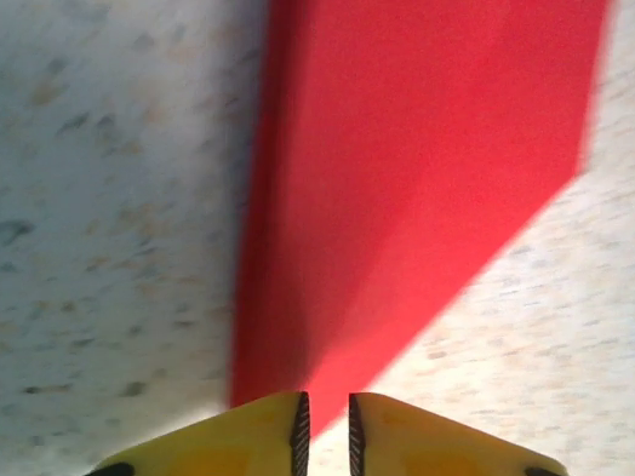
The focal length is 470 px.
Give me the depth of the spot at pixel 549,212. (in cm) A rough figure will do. 13
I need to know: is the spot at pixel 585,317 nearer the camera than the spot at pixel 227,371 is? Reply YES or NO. NO
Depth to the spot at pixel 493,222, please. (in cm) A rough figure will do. 12
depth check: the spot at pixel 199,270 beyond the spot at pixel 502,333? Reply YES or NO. NO
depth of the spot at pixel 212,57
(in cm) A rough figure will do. 8
